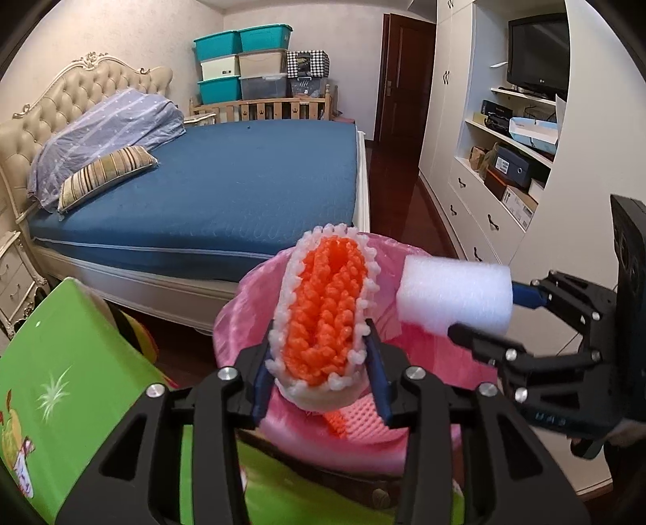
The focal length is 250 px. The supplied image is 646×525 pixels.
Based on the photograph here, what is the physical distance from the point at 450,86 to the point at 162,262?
2138 millimetres

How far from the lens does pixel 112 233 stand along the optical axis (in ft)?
1.882

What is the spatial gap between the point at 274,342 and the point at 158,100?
79.37 inches

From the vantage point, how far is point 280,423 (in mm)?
120

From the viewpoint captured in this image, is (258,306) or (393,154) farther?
(393,154)

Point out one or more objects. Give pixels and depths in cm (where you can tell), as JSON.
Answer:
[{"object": "blue bed", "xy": [222, 194], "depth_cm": 67.0}, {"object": "green cartoon-print table", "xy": [61, 363]}, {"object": "pink-lined trash bin", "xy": [241, 307], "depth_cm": 18.8}, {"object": "orange-and-white foam net", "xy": [323, 314]}]

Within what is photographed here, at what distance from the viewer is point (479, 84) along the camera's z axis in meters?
1.050

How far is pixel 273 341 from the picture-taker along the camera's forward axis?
0.087 metres

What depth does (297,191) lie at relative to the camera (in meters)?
0.691

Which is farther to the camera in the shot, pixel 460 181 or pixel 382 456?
pixel 460 181

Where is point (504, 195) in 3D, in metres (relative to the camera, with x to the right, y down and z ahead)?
(0.832, -0.318, 0.882)

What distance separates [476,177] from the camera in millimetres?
1153

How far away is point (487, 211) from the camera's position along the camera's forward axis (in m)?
1.052

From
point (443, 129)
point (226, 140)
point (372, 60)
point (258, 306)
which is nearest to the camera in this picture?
point (258, 306)

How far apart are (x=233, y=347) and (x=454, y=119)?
6.386ft

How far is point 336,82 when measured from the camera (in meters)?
2.755

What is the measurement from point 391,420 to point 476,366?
0.159 metres

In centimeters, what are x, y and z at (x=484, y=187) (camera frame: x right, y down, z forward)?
(85.7, -41.5, 107.4)
